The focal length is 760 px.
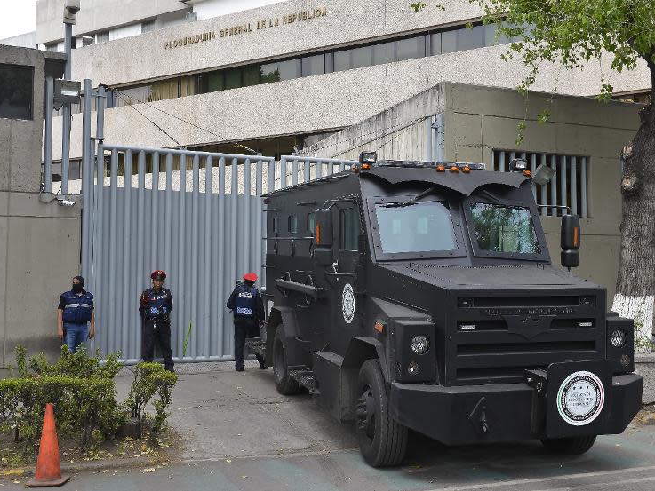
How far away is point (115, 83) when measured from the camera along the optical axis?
1466 inches

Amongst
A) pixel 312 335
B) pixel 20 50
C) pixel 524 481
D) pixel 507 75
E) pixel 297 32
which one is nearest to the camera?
pixel 524 481

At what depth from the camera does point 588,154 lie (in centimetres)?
1496

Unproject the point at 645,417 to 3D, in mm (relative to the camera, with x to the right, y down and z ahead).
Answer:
(4119, 2232, 9835)

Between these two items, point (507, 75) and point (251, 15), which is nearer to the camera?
point (507, 75)

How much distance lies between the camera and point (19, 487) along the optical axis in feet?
22.7

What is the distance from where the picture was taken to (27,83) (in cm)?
1182

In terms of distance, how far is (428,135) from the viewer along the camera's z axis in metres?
14.0

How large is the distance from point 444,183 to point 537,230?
124 centimetres

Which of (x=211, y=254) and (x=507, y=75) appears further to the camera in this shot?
(x=507, y=75)

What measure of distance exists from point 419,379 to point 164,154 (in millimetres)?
7809

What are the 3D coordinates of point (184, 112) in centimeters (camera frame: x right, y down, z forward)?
(-639, -595, 3400)

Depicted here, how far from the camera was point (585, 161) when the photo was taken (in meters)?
15.1

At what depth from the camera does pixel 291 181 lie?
14.5 m

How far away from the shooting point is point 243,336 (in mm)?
12623

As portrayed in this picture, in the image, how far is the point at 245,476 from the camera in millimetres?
7398

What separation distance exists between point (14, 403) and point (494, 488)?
472 cm

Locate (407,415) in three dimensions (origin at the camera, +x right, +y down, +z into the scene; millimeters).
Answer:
(705, 1496, 6704)

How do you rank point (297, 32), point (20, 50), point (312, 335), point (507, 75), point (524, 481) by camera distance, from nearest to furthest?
1. point (524, 481)
2. point (312, 335)
3. point (20, 50)
4. point (507, 75)
5. point (297, 32)

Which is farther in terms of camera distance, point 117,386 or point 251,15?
point 251,15

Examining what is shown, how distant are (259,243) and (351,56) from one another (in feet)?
57.6

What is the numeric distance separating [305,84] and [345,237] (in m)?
22.6

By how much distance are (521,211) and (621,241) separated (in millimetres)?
5064
